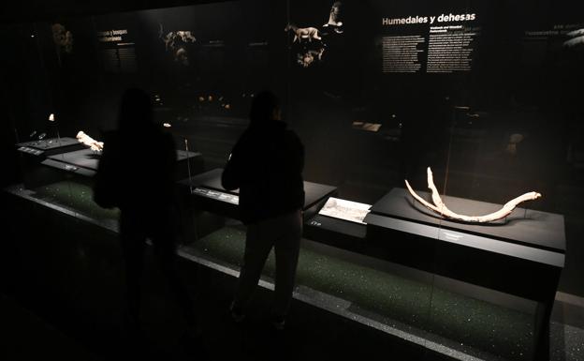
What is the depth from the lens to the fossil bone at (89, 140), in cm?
407.2
